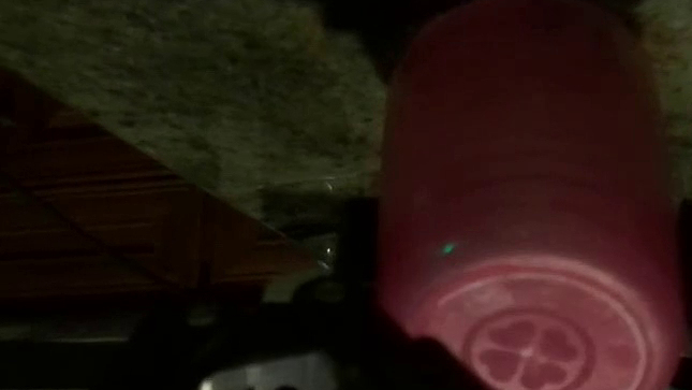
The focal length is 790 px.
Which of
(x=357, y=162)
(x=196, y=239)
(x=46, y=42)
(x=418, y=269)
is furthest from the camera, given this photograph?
(x=196, y=239)

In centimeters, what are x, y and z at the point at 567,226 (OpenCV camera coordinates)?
(3.9, 0.5, 13.9)

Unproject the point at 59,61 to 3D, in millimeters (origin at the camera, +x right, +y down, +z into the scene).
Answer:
(-83, -39, 231)

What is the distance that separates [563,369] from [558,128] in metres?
0.046

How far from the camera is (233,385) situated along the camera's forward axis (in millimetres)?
114

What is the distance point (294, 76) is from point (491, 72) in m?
0.087

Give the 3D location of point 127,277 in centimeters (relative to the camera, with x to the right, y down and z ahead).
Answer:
(-28.0, 10.5, 103.4)

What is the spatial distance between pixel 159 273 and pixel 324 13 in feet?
2.822

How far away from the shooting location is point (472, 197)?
147mm

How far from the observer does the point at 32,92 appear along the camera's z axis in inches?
45.95

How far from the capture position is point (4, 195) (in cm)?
112.7

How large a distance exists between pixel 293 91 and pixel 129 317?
82.8 cm

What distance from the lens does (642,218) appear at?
0.478 feet

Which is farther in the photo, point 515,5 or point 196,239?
point 196,239

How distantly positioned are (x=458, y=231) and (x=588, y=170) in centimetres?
2.9

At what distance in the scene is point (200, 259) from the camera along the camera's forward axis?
1008 mm

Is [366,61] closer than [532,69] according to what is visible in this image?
No

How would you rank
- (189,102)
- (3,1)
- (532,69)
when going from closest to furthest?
(532,69)
(3,1)
(189,102)

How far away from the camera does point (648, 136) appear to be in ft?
0.543

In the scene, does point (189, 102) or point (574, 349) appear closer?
point (574, 349)

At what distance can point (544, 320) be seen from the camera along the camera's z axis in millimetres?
141

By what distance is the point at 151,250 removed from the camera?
1032mm
